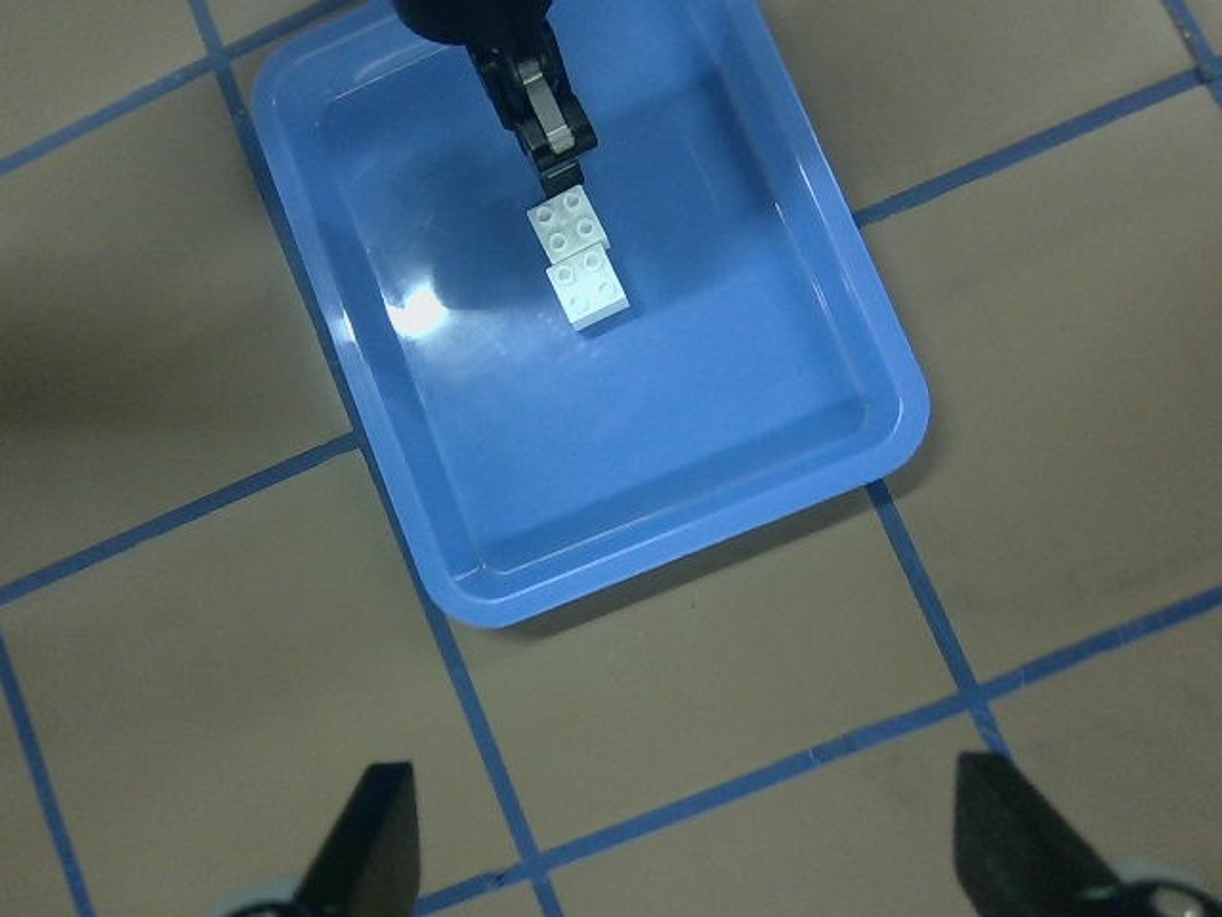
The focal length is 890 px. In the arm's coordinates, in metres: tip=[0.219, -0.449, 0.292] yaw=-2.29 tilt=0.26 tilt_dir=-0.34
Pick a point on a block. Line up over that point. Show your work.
Block: at (587, 287)
Where the gripper would land: (701, 648)
Gap right in the picture ≈ -0.053 m
Gap up in the picture ≈ 0.185 m
Picture right, in the arm's axes = (cos(yaw), sin(yaw)) = (cos(-2.29), sin(-2.29)) = (-0.659, -0.752)
Picture up, in the arm's axes = (-sin(yaw), cos(yaw)) = (0.752, -0.659)
Move = gap right × picture right + gap up × picture up = -0.053 × (-0.659, -0.752) + 0.185 × (0.752, -0.659) = (0.174, -0.082) m
Goal = tip + move = (0.219, -0.449) + (0.174, -0.082) = (0.393, -0.531) m
Distance to move = √(0.174² + (-0.082)²) = 0.192 m
Lined up already (within 0.02 m)? 0.192 ≥ 0.02, so no
